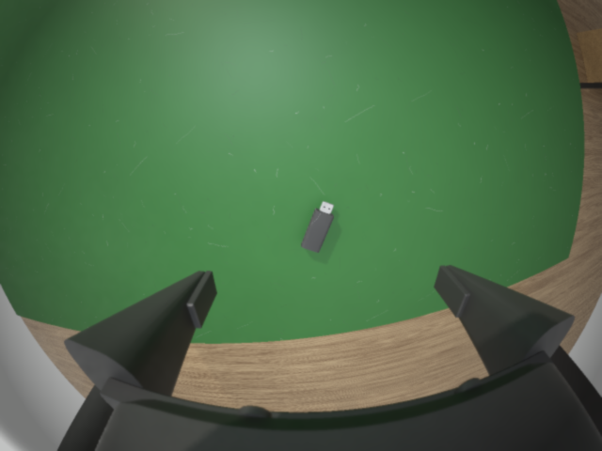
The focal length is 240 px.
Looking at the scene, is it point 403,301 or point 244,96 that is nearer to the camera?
point 244,96

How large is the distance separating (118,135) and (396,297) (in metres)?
0.274

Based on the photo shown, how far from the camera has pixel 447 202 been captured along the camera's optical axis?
16.6 cm

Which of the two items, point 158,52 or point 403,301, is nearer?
point 158,52

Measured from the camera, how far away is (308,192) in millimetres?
165

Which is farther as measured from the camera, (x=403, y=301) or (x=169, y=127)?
(x=403, y=301)

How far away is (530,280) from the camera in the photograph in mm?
1270

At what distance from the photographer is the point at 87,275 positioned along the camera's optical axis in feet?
0.643

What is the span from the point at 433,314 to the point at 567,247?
136.1 centimetres

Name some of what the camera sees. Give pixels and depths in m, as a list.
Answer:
- plug (318, 227): 0.165 m

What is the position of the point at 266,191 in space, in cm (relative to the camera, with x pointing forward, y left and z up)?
(16.5, 2.4, 2.4)

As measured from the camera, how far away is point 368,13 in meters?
0.118

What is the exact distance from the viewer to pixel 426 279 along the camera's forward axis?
190 mm

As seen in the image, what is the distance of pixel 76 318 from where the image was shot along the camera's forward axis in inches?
8.86

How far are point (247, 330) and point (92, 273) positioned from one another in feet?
0.615

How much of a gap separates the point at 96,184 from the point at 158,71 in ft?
0.374

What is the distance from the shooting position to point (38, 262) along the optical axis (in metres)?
0.196

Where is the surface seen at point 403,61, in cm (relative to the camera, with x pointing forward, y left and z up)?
(13.1, -7.2, 11.4)
